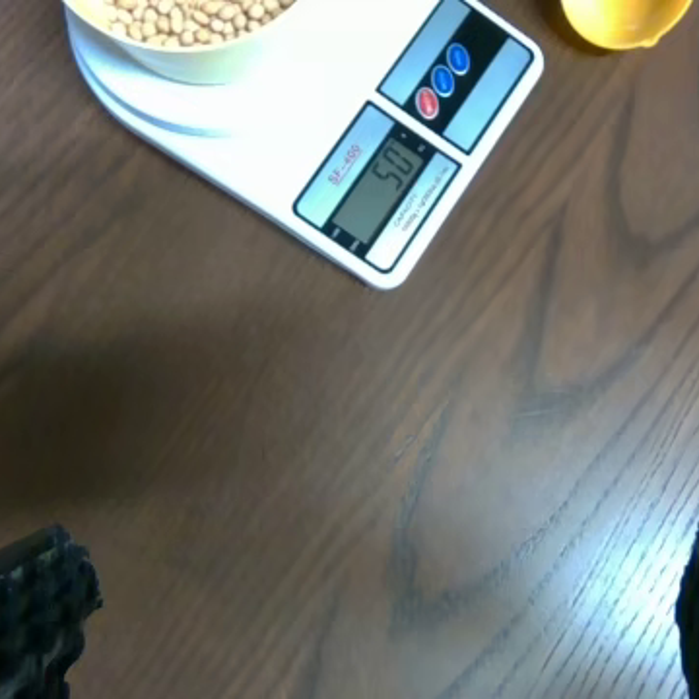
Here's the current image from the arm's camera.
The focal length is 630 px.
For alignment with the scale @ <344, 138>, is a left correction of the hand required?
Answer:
Yes.
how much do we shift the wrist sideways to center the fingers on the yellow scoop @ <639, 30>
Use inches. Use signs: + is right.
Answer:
5.2
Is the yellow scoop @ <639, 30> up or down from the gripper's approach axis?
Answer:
up
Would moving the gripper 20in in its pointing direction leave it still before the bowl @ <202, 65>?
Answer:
No.
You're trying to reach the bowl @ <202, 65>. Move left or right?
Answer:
left
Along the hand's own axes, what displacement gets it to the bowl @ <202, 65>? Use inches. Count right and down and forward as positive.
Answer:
-3.1, -2.5, 8.5
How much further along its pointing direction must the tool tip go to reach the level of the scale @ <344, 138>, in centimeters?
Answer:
24.3
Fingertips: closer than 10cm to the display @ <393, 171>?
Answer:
No.
